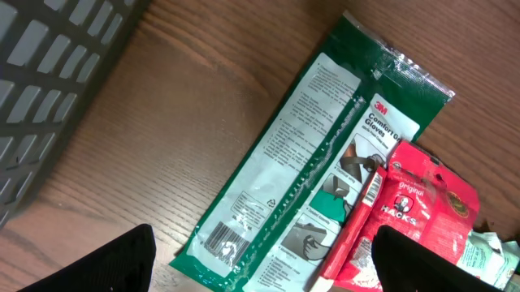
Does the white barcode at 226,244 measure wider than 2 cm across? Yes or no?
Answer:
Yes
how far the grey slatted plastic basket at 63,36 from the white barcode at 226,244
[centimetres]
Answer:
Best guess: 21.0 cm.
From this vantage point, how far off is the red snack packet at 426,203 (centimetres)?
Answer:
24.8 cm.
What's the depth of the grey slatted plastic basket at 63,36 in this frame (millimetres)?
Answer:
Maybe 160 mm.
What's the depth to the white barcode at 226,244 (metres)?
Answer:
It's about 0.258 m away.
